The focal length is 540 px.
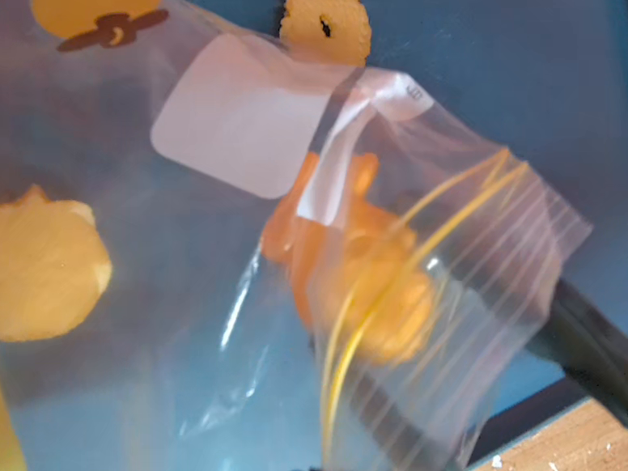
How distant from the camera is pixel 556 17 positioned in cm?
30.2

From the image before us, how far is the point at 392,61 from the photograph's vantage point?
0.797 feet

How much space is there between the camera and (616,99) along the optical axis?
327 mm

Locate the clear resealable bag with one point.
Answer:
[90,101]

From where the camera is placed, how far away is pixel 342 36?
215mm

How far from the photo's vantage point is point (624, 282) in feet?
1.056

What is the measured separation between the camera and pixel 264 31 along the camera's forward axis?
0.213 meters

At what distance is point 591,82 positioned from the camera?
316mm

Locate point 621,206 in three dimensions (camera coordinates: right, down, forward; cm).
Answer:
(18.6, -1.7, 32.3)

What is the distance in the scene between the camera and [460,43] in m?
0.264
